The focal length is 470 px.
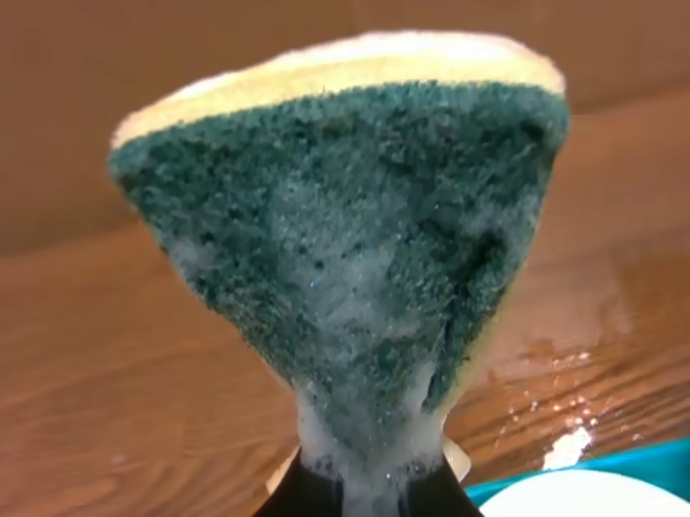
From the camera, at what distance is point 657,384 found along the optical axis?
0.292 m

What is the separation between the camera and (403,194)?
6.4 centimetres

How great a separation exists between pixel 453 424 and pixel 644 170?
0.281 metres

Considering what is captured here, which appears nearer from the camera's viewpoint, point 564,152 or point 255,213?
point 255,213

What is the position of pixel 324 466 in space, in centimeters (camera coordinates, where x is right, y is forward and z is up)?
(-0.3, 6.7, -3.0)

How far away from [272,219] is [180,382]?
0.346 m

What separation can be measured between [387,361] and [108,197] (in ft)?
1.532

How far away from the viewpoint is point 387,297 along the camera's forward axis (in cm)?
6.6

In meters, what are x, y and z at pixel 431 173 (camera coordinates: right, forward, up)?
(0.012, 0.063, 0.012)

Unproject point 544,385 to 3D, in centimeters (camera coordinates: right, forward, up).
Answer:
(13.5, 30.9, -8.6)

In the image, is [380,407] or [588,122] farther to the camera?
[588,122]

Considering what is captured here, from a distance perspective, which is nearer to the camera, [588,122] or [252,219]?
[252,219]

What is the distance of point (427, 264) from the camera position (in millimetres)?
67

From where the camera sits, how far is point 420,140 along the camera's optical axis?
2.43 inches

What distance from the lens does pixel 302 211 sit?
0.064 metres

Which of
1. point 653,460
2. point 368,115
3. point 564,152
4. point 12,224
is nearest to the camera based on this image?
point 368,115

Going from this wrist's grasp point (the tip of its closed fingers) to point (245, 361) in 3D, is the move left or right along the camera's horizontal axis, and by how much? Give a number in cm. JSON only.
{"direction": "left", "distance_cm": 8.2}

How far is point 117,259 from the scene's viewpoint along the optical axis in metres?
0.471

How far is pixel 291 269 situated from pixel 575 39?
0.421 m

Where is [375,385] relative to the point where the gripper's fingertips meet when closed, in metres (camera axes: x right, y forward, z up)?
(0.000, -0.027, 0.015)

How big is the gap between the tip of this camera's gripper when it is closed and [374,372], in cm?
3.3

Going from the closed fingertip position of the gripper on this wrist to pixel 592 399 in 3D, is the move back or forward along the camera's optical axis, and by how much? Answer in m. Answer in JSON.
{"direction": "forward", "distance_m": 0.201}

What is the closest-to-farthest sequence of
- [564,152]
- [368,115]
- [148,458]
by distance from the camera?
[368,115] < [148,458] < [564,152]

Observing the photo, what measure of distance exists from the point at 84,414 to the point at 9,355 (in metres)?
0.113

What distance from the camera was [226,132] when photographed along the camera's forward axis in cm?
6.2

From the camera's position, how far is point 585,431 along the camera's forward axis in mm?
286

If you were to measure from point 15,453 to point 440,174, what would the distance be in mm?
436
